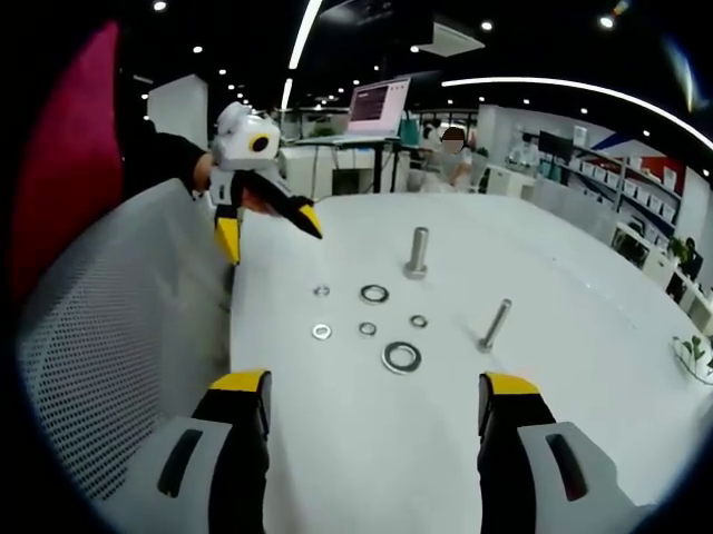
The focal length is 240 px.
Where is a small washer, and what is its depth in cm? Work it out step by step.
Position in the image: (372, 294)
Opposite edges: (360, 294), (388, 294)
Apparent span = 388 - 360 = 28 px
Physical span ≈ 3.3 cm
Depth = focal length × physical span / apparent span = 240 × 3.3 / 28 = 28.3 cm
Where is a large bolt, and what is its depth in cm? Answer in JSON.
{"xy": [414, 269], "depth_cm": 30.5}
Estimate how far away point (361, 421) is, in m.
0.148
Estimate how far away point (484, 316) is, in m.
0.248
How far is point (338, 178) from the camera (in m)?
2.046
